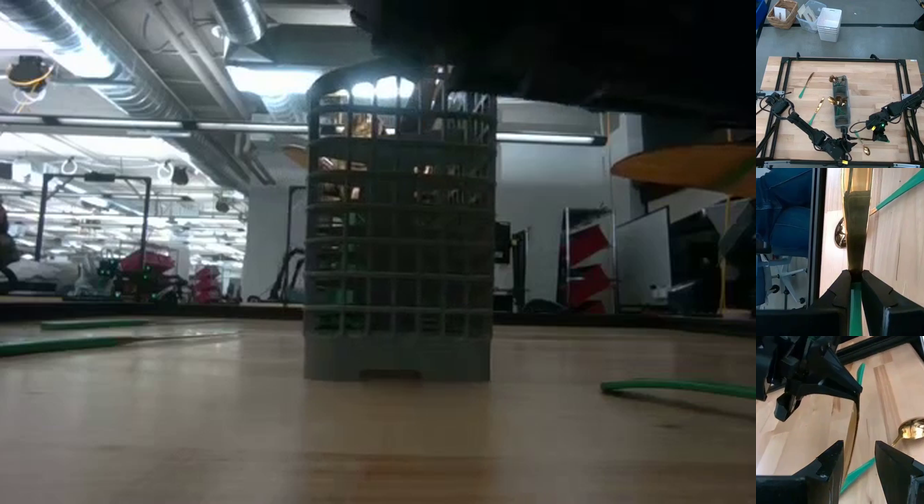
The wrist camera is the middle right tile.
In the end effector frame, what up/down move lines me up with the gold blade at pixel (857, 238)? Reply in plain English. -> Measured in the wrist cam image, the gold blade at pixel (857, 238)'s vertical distance from the end effector's aim line is 3.1cm up.
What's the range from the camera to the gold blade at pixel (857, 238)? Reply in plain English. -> Judging by eye, the gold blade at pixel (857, 238) is 9.1cm from the camera.
